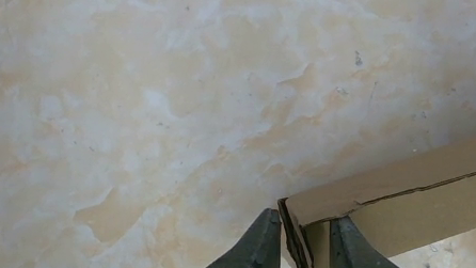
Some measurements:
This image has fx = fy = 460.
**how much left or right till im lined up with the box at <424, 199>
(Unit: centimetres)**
4.0 cm to the right.

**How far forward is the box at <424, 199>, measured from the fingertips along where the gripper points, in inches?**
Approximately 0.3 in.

